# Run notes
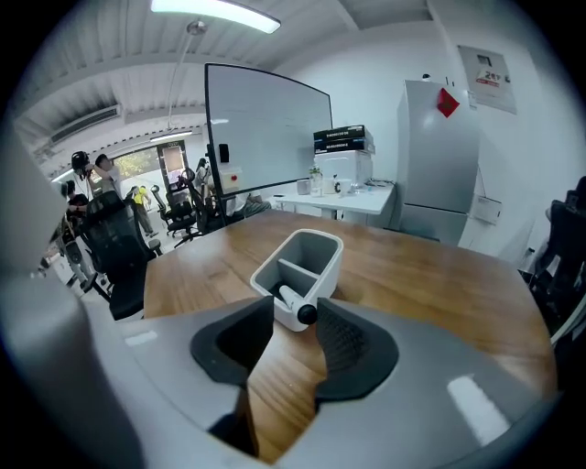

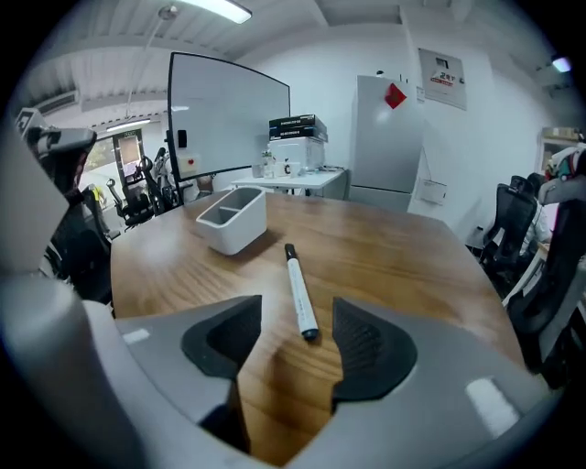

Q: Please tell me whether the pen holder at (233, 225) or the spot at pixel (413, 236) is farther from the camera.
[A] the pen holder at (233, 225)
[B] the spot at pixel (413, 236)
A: B
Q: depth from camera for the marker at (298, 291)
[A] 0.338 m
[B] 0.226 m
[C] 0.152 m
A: C
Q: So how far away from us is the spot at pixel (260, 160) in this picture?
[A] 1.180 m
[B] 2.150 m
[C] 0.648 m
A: A
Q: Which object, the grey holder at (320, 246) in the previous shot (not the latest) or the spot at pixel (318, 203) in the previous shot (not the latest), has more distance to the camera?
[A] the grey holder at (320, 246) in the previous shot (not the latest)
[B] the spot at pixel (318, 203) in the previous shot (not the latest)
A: B
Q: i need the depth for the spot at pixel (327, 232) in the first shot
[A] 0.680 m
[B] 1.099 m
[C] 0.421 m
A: C
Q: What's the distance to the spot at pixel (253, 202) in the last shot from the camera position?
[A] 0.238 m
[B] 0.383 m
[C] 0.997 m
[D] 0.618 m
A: A
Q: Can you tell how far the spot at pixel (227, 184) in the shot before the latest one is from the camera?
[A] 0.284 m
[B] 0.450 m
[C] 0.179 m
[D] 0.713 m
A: D
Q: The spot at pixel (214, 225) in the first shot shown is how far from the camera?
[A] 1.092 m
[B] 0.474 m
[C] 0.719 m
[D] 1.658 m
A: D
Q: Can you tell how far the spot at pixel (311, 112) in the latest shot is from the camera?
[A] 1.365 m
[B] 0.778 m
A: A
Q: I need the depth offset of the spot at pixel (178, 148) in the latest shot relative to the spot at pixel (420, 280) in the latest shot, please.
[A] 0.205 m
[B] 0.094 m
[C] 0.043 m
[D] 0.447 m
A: D
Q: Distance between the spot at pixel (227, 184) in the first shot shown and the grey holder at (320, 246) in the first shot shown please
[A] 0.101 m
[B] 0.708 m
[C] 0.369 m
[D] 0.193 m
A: B
